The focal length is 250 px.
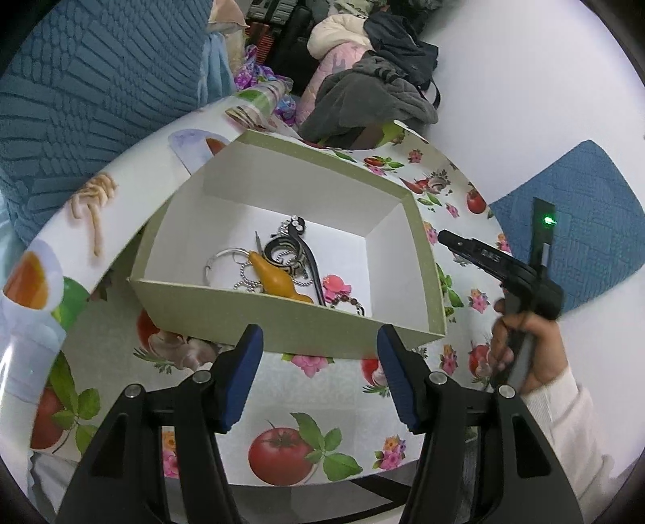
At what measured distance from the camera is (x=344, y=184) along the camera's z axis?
0.275 m

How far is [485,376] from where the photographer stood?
34.9 cm

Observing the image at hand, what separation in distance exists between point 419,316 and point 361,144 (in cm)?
78.3

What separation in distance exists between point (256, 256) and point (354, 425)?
214 millimetres

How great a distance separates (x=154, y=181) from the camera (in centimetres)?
11.2

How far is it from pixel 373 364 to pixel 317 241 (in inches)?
6.72

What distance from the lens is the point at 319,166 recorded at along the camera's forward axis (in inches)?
10.08

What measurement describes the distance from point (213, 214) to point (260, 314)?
0.562ft

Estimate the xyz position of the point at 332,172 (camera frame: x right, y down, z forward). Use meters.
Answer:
(0.014, -0.104, 0.262)

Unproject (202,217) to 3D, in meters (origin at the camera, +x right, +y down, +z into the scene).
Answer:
(-0.136, -0.056, 0.263)

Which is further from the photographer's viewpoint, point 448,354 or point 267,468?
point 448,354

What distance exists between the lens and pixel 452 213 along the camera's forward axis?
552mm

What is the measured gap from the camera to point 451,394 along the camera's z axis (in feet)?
0.203

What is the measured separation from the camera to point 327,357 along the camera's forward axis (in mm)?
257

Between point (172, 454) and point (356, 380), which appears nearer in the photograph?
point (172, 454)

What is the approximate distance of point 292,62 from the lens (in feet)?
3.612

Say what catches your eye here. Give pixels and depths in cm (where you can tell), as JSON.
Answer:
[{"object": "pale green box", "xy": [282, 334], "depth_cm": 19.1}, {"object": "black hair clip", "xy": [294, 246], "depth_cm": 29.5}, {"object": "fruit-print tablecloth", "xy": [282, 407], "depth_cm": 21.5}, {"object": "silver ring", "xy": [219, 262]}, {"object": "orange pendant", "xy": [278, 282], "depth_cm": 24.3}]

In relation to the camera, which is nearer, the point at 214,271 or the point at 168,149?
the point at 168,149
